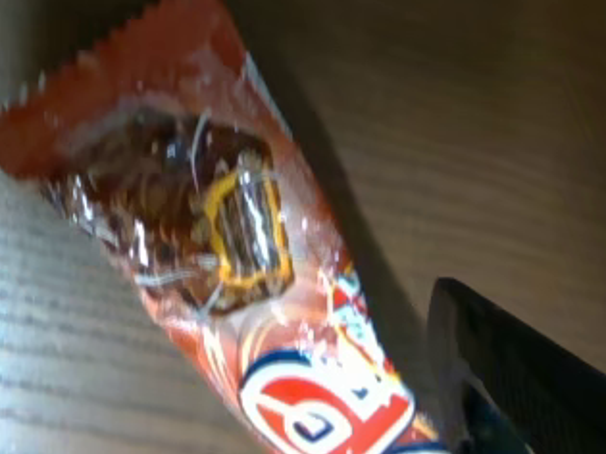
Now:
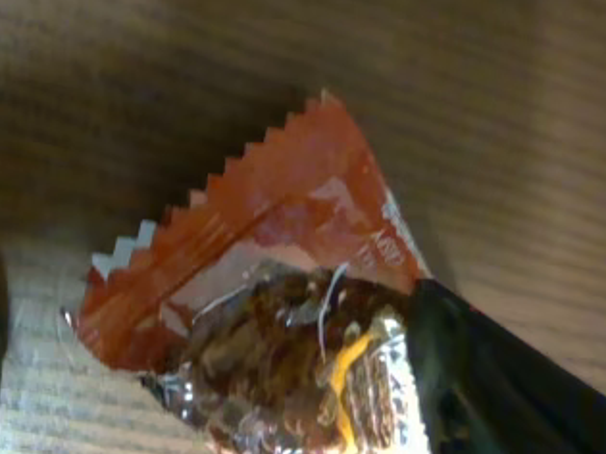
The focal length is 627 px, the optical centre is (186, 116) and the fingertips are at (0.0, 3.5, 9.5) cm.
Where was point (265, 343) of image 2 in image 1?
[140, 169]
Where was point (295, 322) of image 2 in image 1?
[172, 156]
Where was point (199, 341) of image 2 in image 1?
[84, 161]
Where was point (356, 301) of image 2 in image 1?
[222, 142]
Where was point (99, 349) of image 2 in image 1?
[3, 162]
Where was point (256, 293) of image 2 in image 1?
[132, 128]
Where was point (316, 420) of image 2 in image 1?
[190, 236]
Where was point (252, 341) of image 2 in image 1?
[129, 165]
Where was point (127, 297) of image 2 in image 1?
[25, 126]
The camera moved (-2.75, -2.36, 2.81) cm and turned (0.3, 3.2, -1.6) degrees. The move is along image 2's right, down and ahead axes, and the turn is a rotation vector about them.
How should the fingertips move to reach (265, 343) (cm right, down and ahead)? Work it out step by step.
Match in image 1: (140, 169)
Lens distortion: small
With the camera's turn undone = (140, 169) rotated by (-0.3, -3.2, 1.6) degrees = (103, 171)
Disparity in y = 171 - 343 = -172 px
Pixels from centre = 171 - 116 = 55 px
Depth = (focal length × move down - pixels from centre × move ahead) / disparity = (627 × (-2.36) - 55 × 2.81) / (-172) = (-1479.72 - 154.55) / (-172) = -1634.27 / (-172) = 9.5 cm
Right of the camera = (x - centre x) × depth / focal length = (265 - 186) × 9.5 / 627 = 1.2 cm
Down from the camera = (y - centre y) × depth / focal length = (343 - 116) × 9.5 / 627 = 3.4 cm
Offset = (right, down, depth) - fingertips = (1.2, 3.4, 9.5) - (0.0, 3.5, 9.5) = (1.2, -0.1, 0.0) cm
If I closed now, would that point be between the fingertips? yes
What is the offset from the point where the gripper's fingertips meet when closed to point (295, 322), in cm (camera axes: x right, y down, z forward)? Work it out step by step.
Match in image 1: (172, 156)
Lens distortion: small
With the camera's turn undone = (172, 156) rotated by (-0.3, -3.2, 1.6) degrees = (136, 159)
Disparity in y = 159 - 322 = -163 px
Pixels from centre = 159 - 116 = 43 px
Depth = (focal length × move down - pixels from centre × move ahead) / disparity = (627 × (-2.36) - 43 × 2.81) / (-163) = (-1479.72 - 120.83) / (-163) = -1600.55 / (-163) = 9.8 cm
Right of the camera = (x - centre x) × depth / focal length = (295 - 186) × 9.8 / 627 = 1.7 cm
Down from the camera = (y - centre y) × depth / focal length = (322 - 116) × 9.8 / 627 = 3.2 cm
Offset = (right, down, depth) - fingertips = (1.7, 3.2, 9.8) - (0.0, 3.5, 9.5) = (1.7, -0.3, 0.3) cm
If I closed now, would that point be between the fingertips? yes
